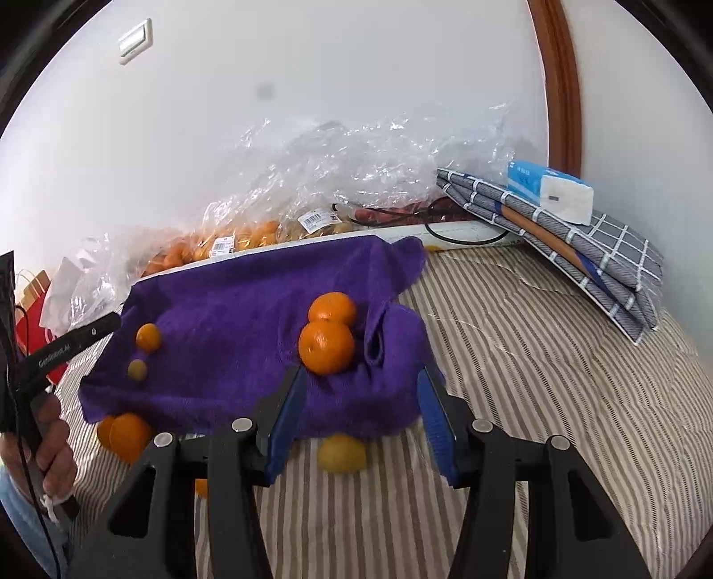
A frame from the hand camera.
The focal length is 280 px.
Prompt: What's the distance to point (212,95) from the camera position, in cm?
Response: Depth: 31.9 centimeters.

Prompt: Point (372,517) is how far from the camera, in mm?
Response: Roughly 120 millimeters.

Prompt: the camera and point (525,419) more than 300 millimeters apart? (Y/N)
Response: N

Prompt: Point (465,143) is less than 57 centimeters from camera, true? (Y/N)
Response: Y

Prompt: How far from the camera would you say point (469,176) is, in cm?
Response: The camera is 29.5 centimeters from point (469,176).

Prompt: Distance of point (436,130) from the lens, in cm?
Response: That's 35.8 centimeters.

